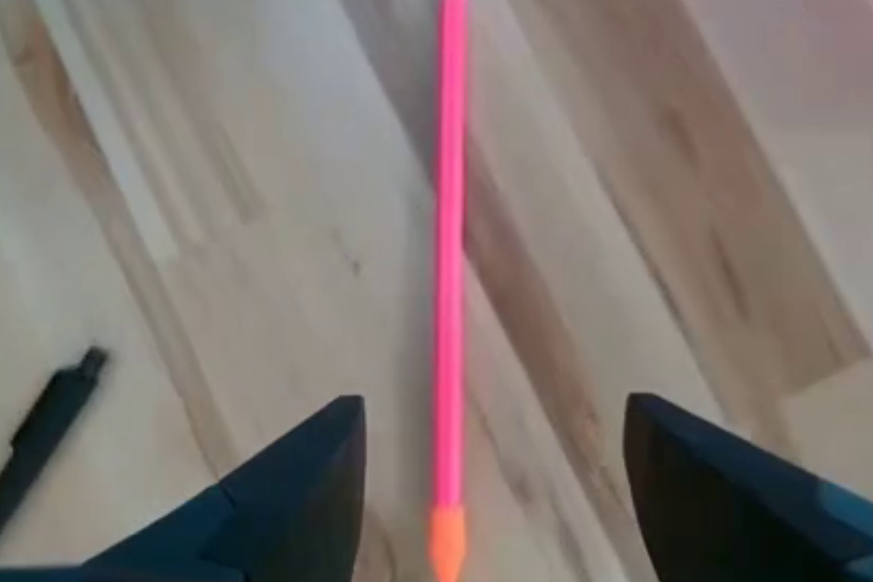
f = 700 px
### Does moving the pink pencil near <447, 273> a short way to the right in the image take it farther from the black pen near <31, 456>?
yes

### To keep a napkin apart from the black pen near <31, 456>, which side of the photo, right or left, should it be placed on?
right

